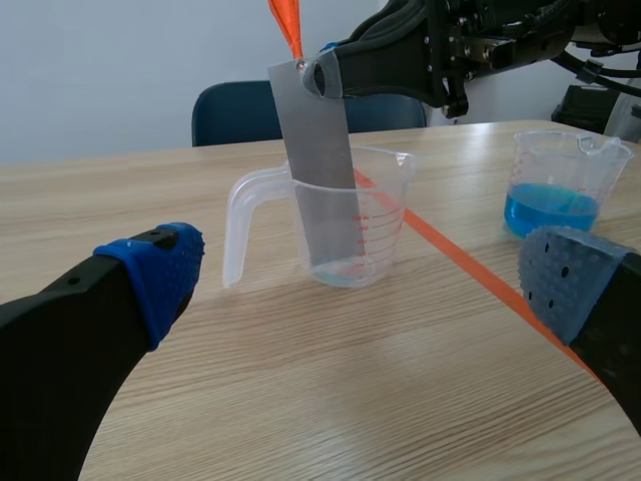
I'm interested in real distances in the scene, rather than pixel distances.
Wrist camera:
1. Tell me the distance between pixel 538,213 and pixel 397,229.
Best guess: 6.0 in.
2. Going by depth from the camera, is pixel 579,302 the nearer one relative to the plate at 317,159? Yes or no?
yes
